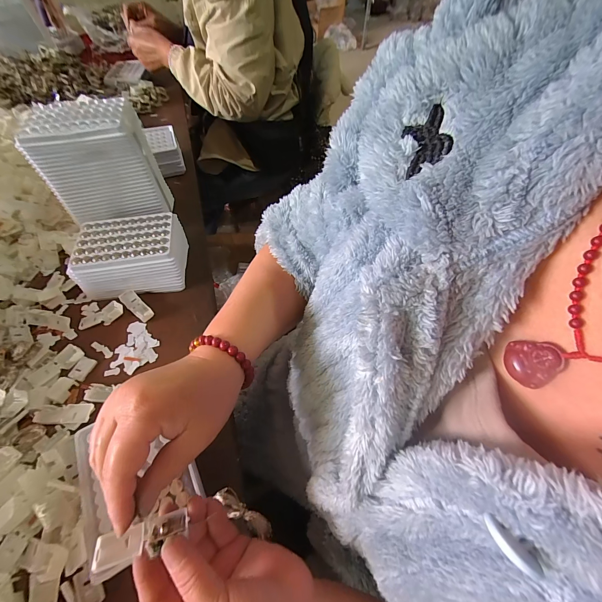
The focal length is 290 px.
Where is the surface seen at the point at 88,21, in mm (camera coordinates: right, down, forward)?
(-743, -977, 1006)

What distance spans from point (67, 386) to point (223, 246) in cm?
81.9

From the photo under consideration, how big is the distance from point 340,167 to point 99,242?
34.9 centimetres

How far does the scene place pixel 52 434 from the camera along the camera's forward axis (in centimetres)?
30.3

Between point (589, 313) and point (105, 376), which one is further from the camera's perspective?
point (105, 376)

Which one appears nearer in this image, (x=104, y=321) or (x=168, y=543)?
(x=168, y=543)

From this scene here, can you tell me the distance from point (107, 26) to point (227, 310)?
4.510 feet

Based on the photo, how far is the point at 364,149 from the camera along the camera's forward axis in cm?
18.2

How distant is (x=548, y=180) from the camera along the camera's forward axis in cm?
12.8

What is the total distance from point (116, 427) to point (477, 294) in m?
0.223

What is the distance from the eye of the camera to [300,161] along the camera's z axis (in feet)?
3.218

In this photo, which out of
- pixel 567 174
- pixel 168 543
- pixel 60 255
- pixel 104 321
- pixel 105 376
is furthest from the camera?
pixel 60 255

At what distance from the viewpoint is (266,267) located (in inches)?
12.08

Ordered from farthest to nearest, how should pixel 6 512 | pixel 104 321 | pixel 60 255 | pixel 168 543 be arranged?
pixel 60 255 > pixel 104 321 > pixel 6 512 > pixel 168 543

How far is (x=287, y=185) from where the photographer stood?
108.1 centimetres

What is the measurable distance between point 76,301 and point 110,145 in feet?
0.713

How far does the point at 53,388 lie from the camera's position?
0.324m

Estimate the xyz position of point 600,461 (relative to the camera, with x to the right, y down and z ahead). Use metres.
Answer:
(0.137, 0.073, 0.131)

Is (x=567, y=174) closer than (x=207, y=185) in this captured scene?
Yes

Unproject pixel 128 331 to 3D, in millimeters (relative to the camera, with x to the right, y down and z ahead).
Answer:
(-227, 41, 378)

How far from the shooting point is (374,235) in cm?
17.6

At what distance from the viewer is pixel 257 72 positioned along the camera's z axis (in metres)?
0.705

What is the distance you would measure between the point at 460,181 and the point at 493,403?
4.63 inches
